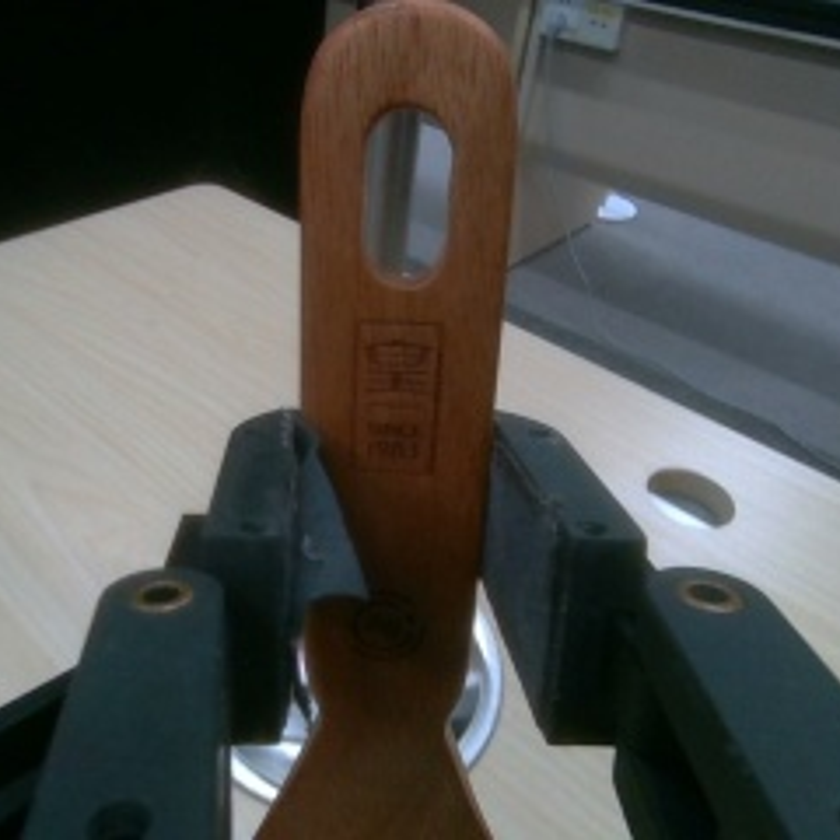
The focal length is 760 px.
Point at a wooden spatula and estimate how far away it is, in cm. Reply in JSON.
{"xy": [397, 330], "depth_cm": 8.9}
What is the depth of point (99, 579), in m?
0.375
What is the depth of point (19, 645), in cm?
34.4
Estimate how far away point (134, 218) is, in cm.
69.1
